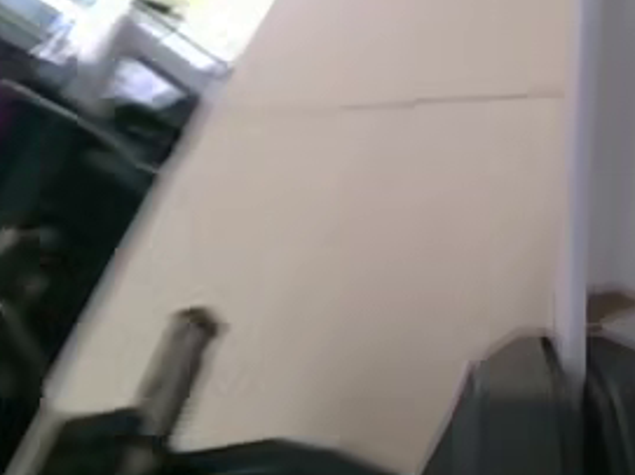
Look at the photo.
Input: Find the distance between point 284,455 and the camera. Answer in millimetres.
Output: 246 millimeters, roughly.
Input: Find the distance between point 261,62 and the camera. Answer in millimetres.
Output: 759 millimeters, roughly.
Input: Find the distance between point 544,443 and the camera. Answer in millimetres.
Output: 68 millimeters, roughly.
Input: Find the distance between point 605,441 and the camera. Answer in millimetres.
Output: 70 millimeters, roughly.
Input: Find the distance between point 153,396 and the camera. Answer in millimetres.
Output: 269 millimeters, roughly.
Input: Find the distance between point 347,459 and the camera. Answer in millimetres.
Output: 238 millimeters, roughly.
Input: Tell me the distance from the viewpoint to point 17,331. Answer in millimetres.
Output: About 251 millimeters.
